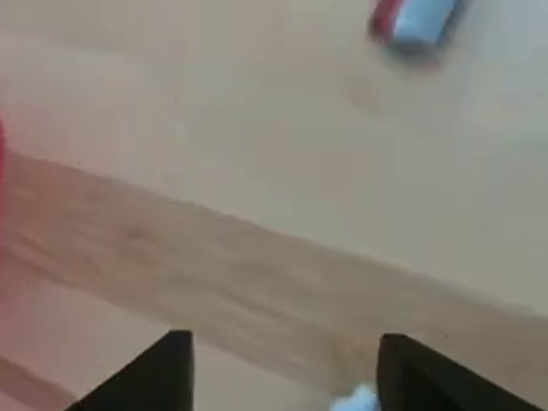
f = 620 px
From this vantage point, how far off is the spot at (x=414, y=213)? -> 19 centimetres, roughly.
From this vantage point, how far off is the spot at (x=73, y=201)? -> 24 centimetres, roughly.
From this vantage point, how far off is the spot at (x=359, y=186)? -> 19 centimetres, roughly.
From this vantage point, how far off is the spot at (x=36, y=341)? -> 25 centimetres, roughly.
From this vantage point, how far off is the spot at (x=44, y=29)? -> 24 centimetres, roughly.
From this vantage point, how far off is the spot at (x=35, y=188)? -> 25 centimetres, roughly.
